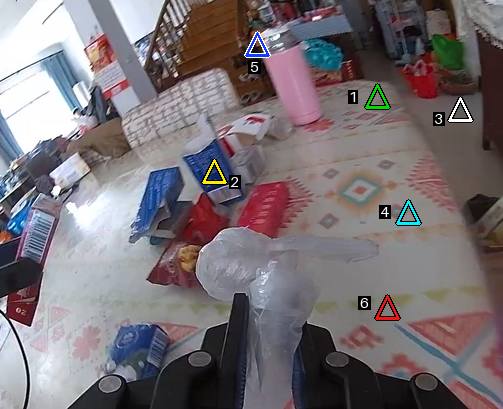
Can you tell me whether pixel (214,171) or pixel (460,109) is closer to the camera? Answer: pixel (214,171)
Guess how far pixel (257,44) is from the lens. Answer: about 2.47 metres
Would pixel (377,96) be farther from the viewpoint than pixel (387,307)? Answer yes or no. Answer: yes
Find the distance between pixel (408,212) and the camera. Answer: about 0.26 metres
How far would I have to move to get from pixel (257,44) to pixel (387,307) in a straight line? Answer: about 2.77 metres
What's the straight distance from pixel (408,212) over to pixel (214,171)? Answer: about 0.23 metres
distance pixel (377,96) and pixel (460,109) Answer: about 1.95 metres
